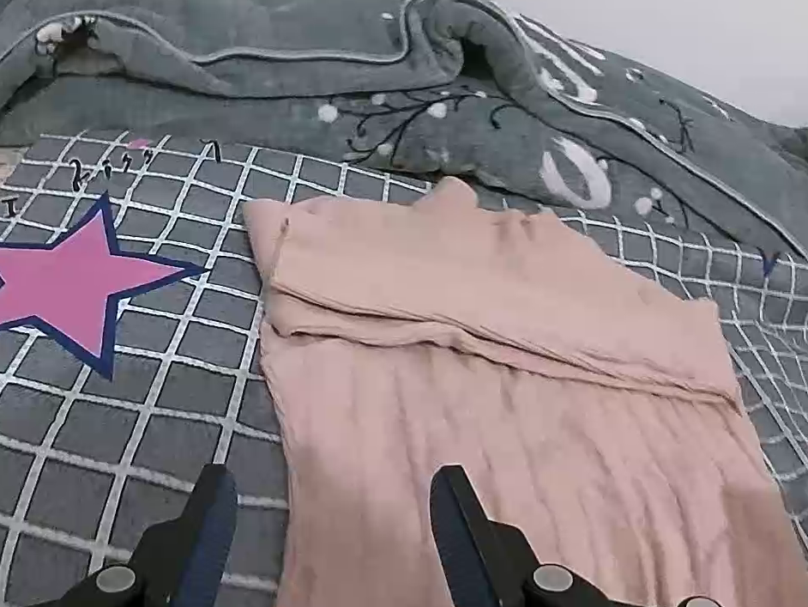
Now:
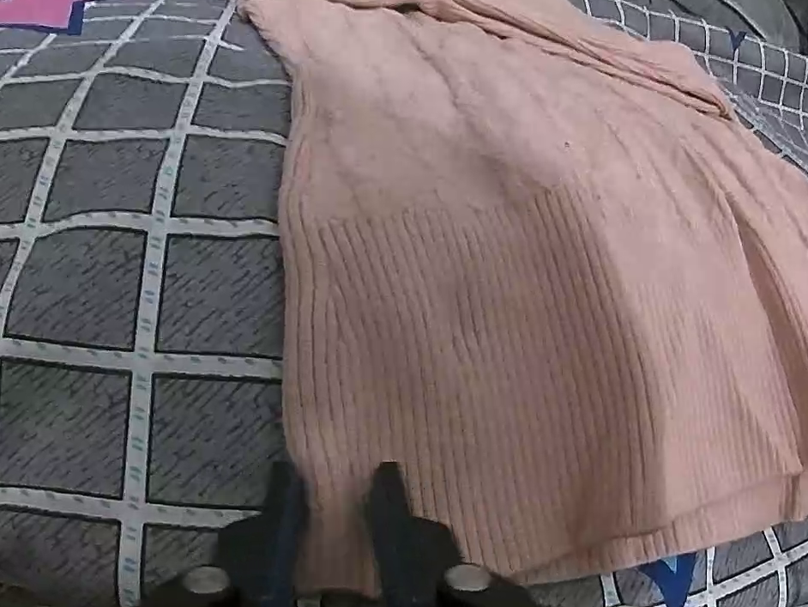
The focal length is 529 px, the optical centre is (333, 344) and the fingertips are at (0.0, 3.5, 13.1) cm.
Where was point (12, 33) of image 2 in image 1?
[50, 349]
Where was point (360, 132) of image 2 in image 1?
[334, 598]
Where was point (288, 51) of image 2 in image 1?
[293, 459]
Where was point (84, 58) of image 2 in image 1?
[114, 438]
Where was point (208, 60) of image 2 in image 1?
[221, 458]
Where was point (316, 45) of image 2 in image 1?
[317, 455]
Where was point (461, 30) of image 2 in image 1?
[468, 370]
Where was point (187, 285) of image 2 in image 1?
out of view
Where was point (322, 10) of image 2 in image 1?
[334, 384]
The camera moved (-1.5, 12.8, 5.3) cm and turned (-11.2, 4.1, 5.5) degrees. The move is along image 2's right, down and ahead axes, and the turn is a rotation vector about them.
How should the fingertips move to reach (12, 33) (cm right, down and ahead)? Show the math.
Match in image 1: (50, 349)
Lens distortion: too large to triangulate
Depth by eye ≈ 20.0 cm
Right of the camera ≈ -16.6 cm
Down from the camera ≈ -16.0 cm
From the fingertips = (right, down, depth) - fingertips = (-16.6, -16.0, 20.0) - (0.0, 3.5, 13.1) = (-16.6, -19.5, 6.9) cm
Would the fingertips close on that exact spot? no
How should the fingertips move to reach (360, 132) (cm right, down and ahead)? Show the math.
Match in image 1: (334, 598)
Lens distortion: too large to triangulate
Depth by eye ≈ 15.5 cm
Right of the camera ≈ 0.9 cm
Down from the camera ≈ -6.6 cm
From the fingertips = (right, down, depth) - fingertips = (0.9, -6.6, 15.5) - (0.0, 3.5, 13.1) = (0.9, -10.1, 2.4) cm
Would the fingertips close on that exact spot? no
